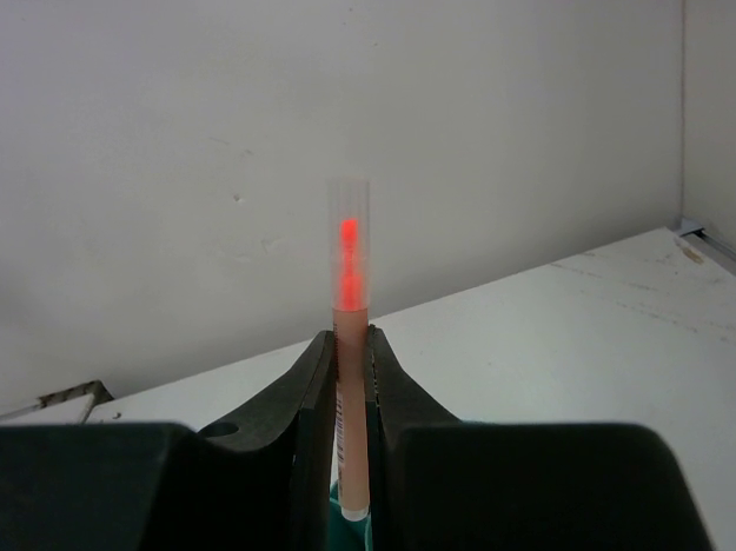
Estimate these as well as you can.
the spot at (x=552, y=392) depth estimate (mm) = 376
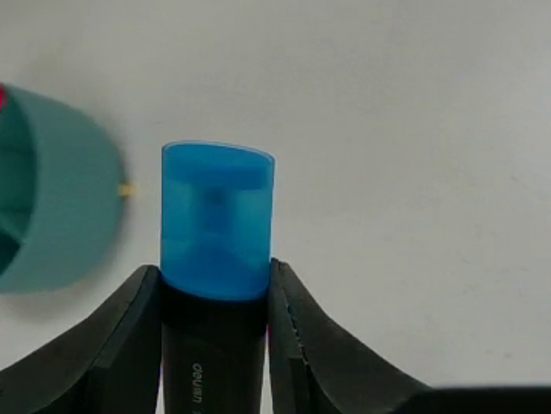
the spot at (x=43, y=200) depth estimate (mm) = 373
